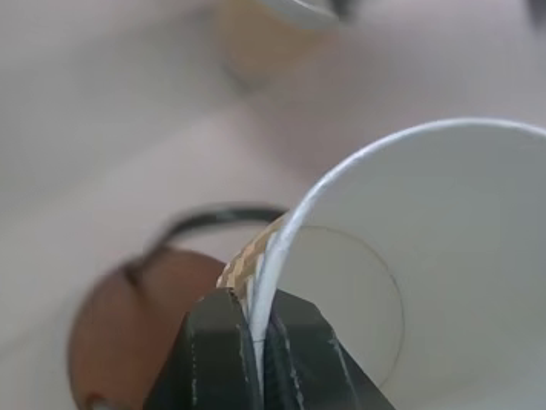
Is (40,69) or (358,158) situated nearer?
(358,158)

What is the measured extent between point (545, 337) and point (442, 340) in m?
0.028

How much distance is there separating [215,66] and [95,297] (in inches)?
5.60

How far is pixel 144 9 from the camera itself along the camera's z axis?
330 millimetres

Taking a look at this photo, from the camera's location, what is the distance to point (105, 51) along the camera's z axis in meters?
0.316

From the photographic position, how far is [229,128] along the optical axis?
1.092 feet

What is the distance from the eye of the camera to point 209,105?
33.1 cm

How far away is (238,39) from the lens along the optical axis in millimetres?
317

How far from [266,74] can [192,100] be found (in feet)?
0.144

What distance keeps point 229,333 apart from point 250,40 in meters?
0.257

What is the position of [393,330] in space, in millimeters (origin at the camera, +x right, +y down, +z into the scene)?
(30, 32, 158)

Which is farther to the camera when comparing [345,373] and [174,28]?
[174,28]

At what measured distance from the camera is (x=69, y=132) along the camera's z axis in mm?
299

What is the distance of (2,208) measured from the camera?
27.8cm

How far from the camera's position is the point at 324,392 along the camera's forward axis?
0.218ft

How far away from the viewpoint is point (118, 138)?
30.8cm

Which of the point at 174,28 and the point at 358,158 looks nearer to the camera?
the point at 358,158

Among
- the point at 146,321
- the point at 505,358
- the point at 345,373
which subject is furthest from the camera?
the point at 146,321

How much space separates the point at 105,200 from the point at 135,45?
0.285 feet

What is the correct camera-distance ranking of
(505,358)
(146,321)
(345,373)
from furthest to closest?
1. (146,321)
2. (505,358)
3. (345,373)

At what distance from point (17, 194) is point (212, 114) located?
4.38 inches

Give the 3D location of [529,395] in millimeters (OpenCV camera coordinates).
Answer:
(50, 38, 125)

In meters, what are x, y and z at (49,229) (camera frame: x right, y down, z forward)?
(-0.108, 0.012, 0.284)
